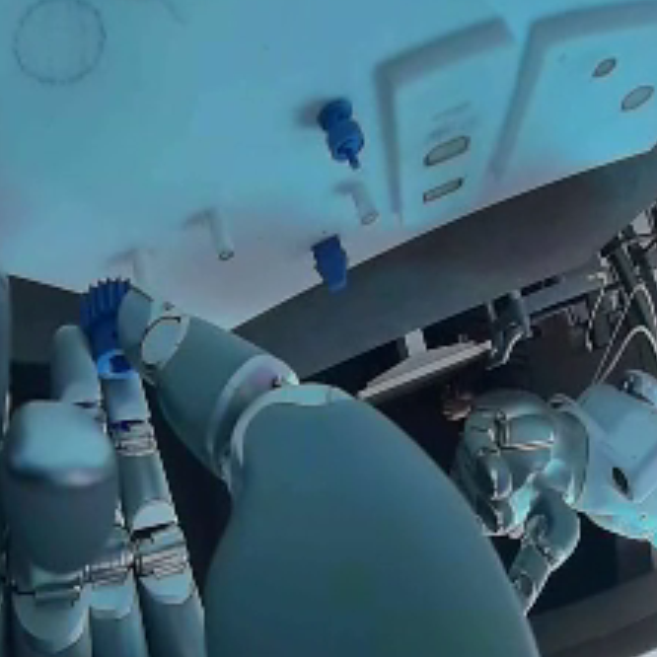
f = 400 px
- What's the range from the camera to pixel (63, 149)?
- Roughly 10.7 cm.
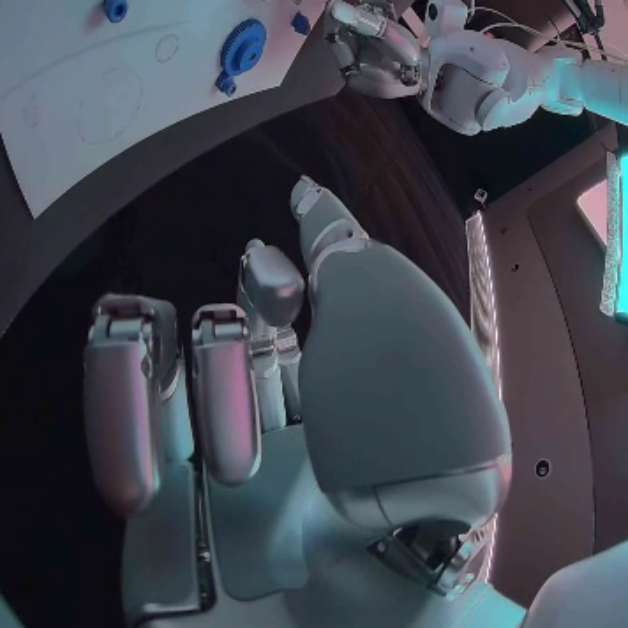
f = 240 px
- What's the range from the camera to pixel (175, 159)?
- Roughly 27.6 cm.
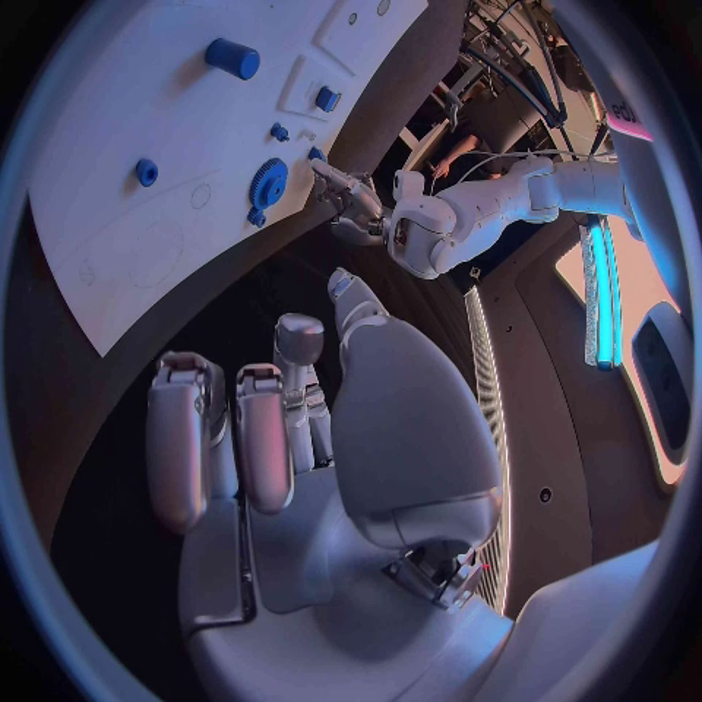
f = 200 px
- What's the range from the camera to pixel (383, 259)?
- Roughly 132.2 cm.
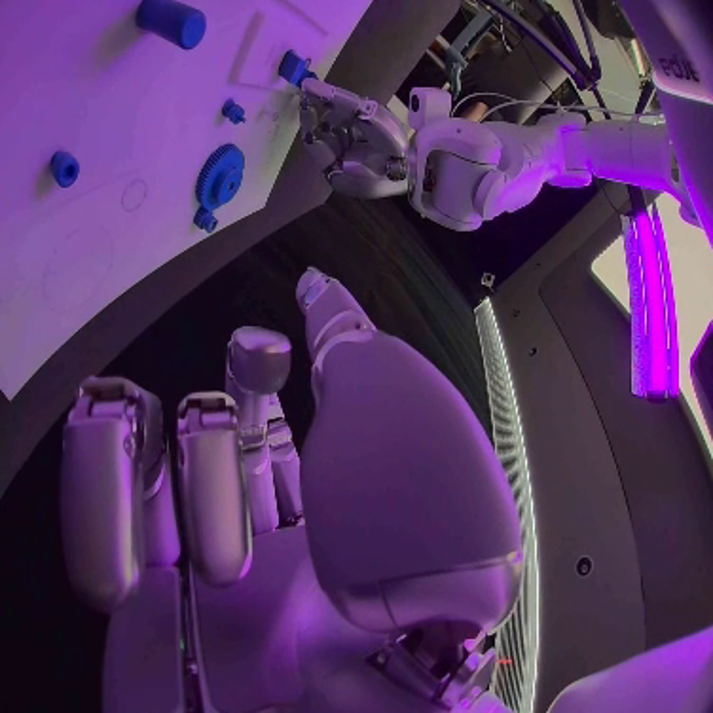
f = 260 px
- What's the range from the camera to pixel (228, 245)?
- Roughly 36.1 cm.
